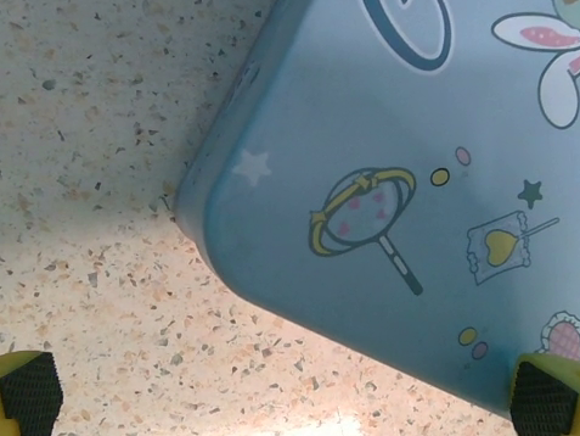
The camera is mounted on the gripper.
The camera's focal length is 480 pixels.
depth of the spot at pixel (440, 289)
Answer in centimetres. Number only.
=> 9.6
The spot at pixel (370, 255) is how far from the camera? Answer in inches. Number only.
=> 3.6
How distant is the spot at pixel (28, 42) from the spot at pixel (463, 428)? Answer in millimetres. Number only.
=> 199
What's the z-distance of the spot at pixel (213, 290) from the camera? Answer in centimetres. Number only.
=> 15.0
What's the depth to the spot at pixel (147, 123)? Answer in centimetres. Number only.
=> 14.0
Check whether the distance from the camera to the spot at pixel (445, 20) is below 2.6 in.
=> no
